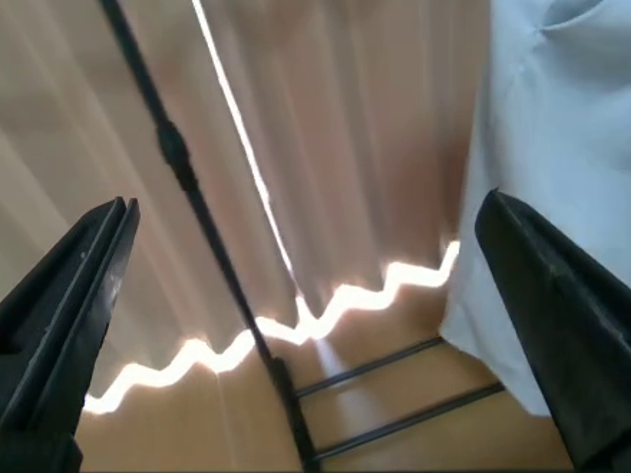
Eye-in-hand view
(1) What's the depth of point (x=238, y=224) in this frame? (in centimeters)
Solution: The depth is 104.0 centimeters.
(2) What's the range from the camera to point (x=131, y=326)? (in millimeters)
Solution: Maybe 1141 millimeters.
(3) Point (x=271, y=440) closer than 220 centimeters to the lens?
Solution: yes
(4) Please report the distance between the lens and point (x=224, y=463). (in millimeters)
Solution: 1080 millimeters or so.
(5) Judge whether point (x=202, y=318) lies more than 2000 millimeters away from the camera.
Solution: no
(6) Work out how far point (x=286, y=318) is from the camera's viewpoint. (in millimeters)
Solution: Roughly 1257 millimeters from the viewpoint.
